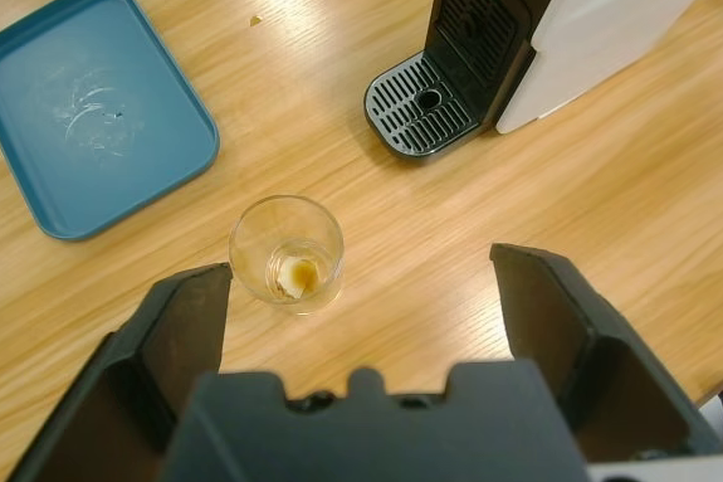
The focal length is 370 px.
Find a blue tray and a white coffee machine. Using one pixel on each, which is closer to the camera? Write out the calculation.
Blue tray: pixel (101, 126), depth: about 33.3 cm
White coffee machine: pixel (523, 38), depth: about 22.3 cm
Depths: 22.3 < 33.3
Closer: white coffee machine
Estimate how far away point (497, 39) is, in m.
0.243
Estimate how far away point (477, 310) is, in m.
0.305
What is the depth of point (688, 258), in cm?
31.1
